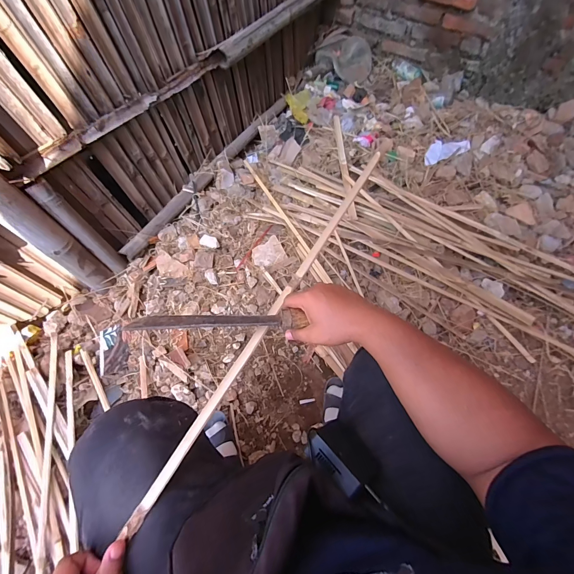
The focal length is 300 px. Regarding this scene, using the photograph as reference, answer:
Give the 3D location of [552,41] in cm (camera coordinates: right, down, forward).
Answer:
(95.3, -88.2, 106.7)

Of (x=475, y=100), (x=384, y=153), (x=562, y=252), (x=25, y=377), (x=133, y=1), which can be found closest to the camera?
(x=133, y=1)

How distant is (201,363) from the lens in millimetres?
830

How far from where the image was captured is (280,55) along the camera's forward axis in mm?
1230

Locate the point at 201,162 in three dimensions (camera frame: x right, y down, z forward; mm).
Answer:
(-308, -447, 1068)

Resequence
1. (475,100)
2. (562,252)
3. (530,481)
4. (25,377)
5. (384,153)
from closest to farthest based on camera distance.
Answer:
(530,481) < (25,377) < (562,252) < (384,153) < (475,100)

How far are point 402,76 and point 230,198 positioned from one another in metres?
0.99

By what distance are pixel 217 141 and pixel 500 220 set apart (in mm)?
1008

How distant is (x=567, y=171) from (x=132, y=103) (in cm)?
140.4

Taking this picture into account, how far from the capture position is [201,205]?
3.360 ft

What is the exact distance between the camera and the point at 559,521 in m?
0.25

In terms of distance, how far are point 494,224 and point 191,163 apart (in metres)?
1.02

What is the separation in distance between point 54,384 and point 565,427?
1285mm

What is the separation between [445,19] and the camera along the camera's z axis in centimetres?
118.2

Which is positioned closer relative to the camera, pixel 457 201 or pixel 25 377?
pixel 25 377

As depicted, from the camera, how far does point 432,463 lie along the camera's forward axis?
0.37 meters

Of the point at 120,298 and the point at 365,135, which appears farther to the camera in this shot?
the point at 365,135

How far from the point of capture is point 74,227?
75.5 cm

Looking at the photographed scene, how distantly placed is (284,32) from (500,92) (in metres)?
0.92

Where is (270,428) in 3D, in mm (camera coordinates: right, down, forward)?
(-42, 366, 769)

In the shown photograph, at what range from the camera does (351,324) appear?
38.7cm

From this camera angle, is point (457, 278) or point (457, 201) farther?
point (457, 201)

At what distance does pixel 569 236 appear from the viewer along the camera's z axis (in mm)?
921
